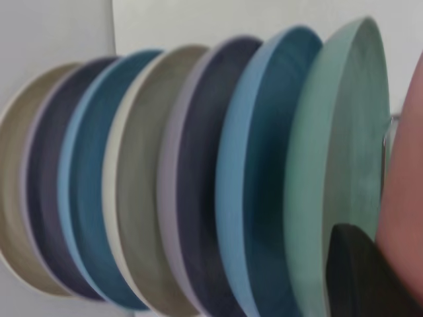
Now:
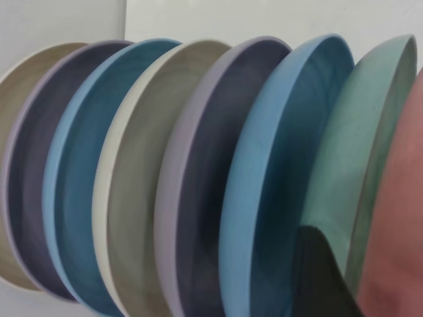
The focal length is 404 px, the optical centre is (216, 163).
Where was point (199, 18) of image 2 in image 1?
[187, 19]
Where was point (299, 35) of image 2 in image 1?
[283, 24]
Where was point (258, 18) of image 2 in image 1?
[242, 12]
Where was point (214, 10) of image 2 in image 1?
[200, 10]
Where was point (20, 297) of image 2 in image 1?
[57, 298]
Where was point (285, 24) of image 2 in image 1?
[269, 15]
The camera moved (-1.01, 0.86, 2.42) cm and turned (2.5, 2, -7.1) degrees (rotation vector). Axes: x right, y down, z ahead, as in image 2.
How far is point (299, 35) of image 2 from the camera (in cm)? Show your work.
Match in image 1: (283, 24)
Lens distortion: small
Without the rotation = (283, 24) rotated by (-2.5, -2, 7.1) degrees = (283, 52)
Disparity in y = 52 - 35 = 17 px
Pixels from centre = 52 - 163 = -111 px
Depth = (focal length · move down - pixels from centre · move ahead) / disparity = (404 · 0.86 - (-111) · 2.42) / 17 = (347.44 - (-268.62)) / 17 = 616.06 / 17 = 36.2 cm
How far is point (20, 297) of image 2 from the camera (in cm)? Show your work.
Match in image 1: (57, 298)
Lens distortion: small
Without the rotation = (57, 298) rotated by (-2.5, -2, 7.1) degrees = (21, 298)
Disparity in x = 21 - 20 = 1 px, too small to triangulate
Estimated depth ≈ 36.5 cm
